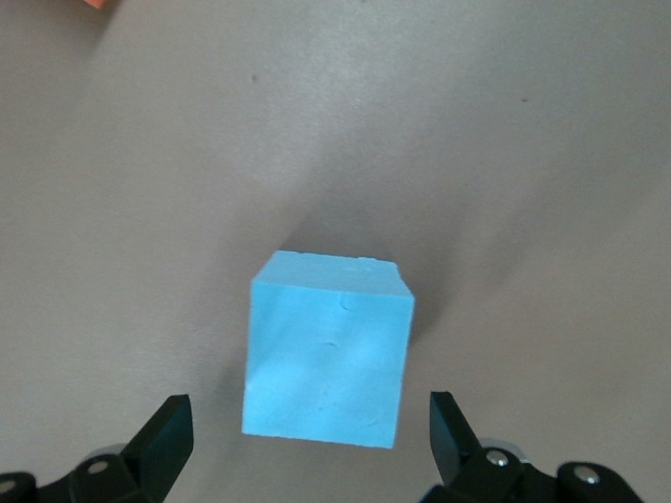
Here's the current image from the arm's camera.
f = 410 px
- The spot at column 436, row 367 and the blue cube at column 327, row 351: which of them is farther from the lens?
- the spot at column 436, row 367
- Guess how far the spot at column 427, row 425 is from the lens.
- 21.8 centimeters
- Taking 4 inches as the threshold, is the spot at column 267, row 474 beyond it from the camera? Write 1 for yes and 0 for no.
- 1
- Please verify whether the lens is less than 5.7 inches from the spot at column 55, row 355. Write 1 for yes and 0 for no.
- 0
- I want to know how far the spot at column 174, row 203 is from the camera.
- 19.7 centimeters
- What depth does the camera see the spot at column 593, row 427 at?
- 21.7 centimeters
